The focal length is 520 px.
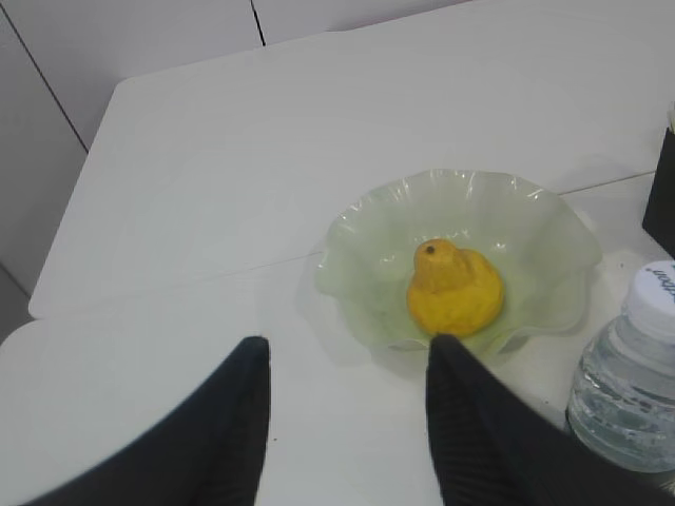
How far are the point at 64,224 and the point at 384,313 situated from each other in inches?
17.30

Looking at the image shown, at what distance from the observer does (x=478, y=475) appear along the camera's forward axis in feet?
0.278

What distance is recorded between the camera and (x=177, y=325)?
483mm

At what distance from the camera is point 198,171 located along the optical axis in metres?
0.687

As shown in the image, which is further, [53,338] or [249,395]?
[53,338]

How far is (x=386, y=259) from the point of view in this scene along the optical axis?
0.484 meters

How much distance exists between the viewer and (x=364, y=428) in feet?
1.227

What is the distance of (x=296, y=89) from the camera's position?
820 millimetres

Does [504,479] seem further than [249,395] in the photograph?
No

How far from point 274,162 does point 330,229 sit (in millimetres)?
232

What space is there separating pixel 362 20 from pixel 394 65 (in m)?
0.214

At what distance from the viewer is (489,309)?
38.6 cm

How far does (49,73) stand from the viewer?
3.106 ft

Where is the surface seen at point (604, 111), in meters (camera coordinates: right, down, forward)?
(0.318, -0.149, 0.624)

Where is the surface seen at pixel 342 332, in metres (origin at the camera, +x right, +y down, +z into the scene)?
(0.004, 0.082, 0.443)

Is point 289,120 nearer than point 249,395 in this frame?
No

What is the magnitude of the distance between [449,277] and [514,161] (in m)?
0.263
